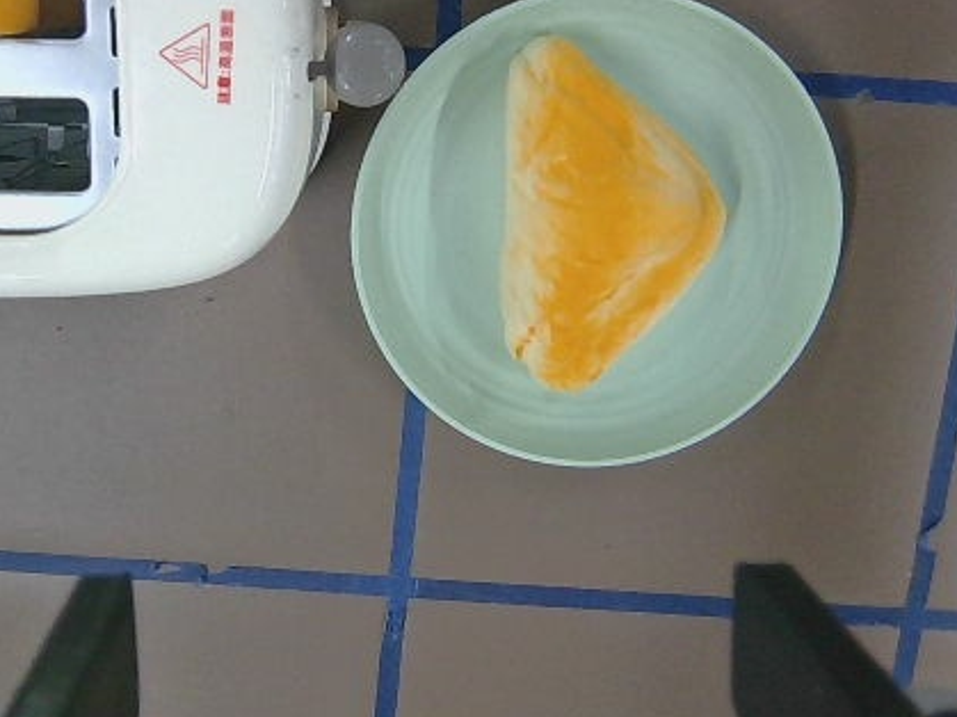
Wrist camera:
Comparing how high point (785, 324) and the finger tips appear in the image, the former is higher.
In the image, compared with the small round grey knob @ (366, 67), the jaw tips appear lower.
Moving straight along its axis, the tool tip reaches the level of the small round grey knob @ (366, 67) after 15.8 cm.
